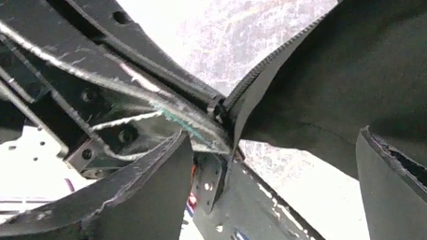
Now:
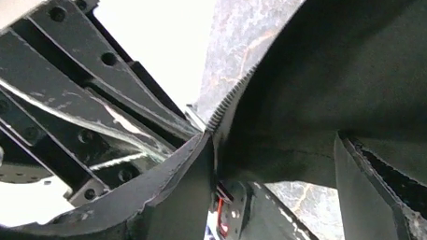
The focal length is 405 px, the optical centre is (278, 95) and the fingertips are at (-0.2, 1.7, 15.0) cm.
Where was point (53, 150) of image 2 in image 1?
[52, 108]
